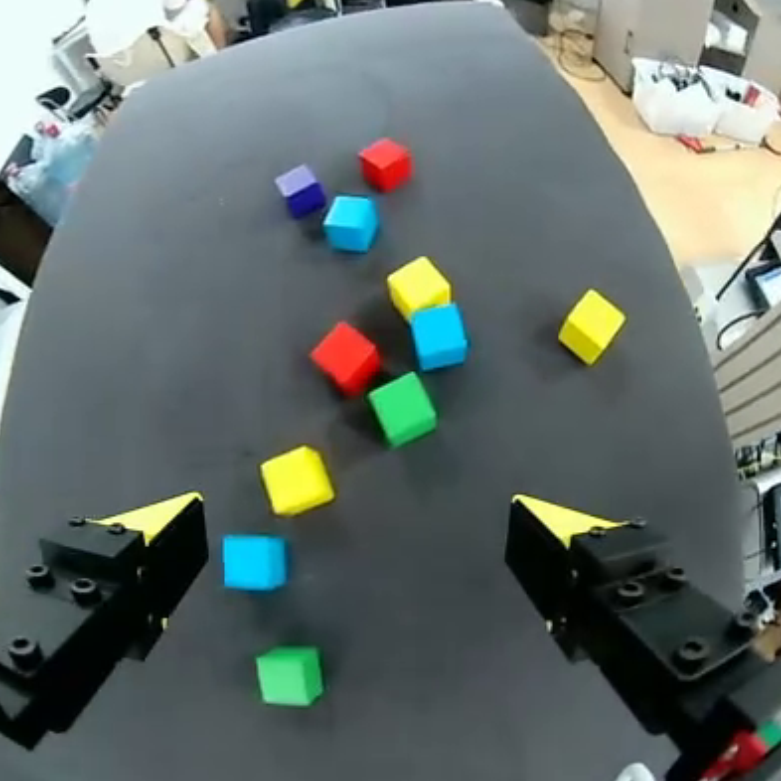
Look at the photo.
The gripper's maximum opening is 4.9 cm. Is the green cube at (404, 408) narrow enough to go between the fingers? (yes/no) yes
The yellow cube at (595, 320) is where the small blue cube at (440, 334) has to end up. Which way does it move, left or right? right
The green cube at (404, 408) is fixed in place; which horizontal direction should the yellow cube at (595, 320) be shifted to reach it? left
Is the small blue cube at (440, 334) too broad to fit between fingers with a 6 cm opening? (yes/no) no
